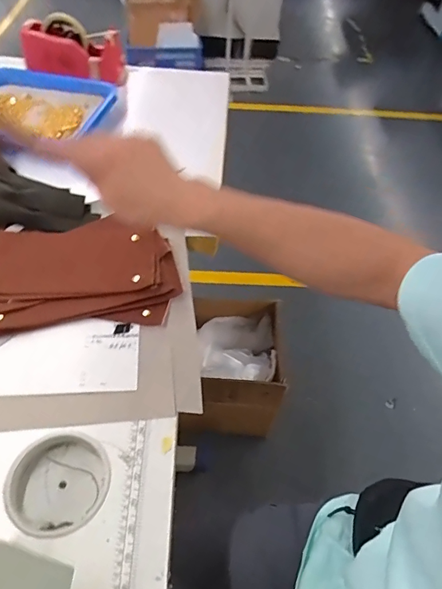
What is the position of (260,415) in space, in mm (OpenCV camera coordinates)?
(102, 315, 1097)

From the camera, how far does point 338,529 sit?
0.511 meters

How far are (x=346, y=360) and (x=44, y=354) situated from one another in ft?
2.966

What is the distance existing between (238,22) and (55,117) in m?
1.806

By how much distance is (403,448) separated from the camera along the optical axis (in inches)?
50.08

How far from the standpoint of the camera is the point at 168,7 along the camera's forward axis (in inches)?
80.65

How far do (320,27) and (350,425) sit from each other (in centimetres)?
209.0

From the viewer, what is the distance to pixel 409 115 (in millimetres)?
2134

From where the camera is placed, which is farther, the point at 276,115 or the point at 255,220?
the point at 276,115

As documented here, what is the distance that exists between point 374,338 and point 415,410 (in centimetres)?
26.6

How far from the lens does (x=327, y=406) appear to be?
50.38 inches

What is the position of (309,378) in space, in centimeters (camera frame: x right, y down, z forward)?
(26.2, 24.9, 126.0)

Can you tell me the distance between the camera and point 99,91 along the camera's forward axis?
2.723 ft

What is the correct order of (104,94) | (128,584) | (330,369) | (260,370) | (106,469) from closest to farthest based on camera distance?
(128,584) < (106,469) < (104,94) < (260,370) < (330,369)

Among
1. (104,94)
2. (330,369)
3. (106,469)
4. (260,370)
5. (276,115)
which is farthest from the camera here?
(276,115)

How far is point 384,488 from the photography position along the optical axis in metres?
0.557

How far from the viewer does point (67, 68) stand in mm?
886

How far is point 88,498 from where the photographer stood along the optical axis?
1.502 feet

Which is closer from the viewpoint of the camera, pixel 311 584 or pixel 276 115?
pixel 311 584

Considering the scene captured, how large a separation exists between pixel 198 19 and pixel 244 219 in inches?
90.39

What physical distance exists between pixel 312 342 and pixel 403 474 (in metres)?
0.512

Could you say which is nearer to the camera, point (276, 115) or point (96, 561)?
point (96, 561)

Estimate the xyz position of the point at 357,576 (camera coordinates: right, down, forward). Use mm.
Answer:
(130, 269, 399)
